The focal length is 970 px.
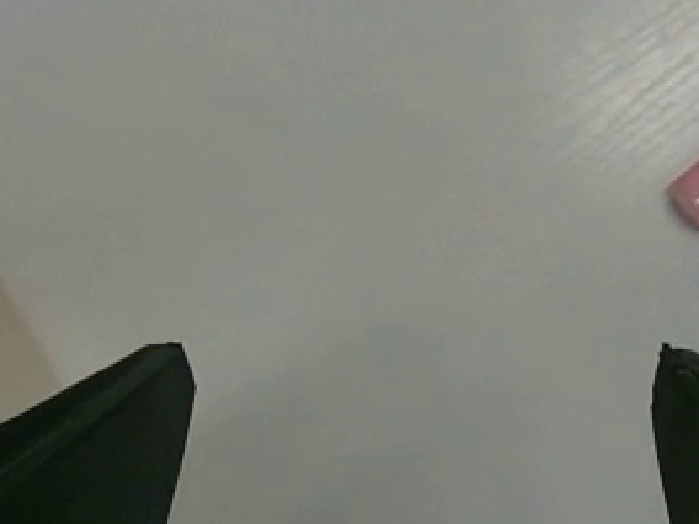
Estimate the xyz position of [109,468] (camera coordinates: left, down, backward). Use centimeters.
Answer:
(3.0, 2.6, -12.4)

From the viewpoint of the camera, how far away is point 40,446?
0.351 ft

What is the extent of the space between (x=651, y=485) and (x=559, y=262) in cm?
9.9

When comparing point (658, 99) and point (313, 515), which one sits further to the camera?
point (313, 515)

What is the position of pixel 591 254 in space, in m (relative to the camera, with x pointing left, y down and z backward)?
(-0.099, -0.003, -0.385)

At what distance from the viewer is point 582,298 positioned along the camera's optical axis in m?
0.386

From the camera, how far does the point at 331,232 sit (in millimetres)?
403

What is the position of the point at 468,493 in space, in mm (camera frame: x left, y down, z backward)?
(-50, 96, -397)

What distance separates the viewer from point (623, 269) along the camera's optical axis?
0.383 m

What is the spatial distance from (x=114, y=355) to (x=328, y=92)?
0.144m

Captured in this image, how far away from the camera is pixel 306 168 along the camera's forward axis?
404mm

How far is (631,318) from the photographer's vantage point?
1.257 ft

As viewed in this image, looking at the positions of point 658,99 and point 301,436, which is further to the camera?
point 301,436

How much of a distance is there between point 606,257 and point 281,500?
0.169m

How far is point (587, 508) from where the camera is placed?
389 mm

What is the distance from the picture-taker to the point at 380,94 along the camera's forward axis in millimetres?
398

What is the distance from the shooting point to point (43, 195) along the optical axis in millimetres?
425

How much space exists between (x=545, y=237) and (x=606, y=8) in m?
0.096

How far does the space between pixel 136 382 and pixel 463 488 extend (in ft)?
0.936

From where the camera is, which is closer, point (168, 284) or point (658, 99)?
point (658, 99)

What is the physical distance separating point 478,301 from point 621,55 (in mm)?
116
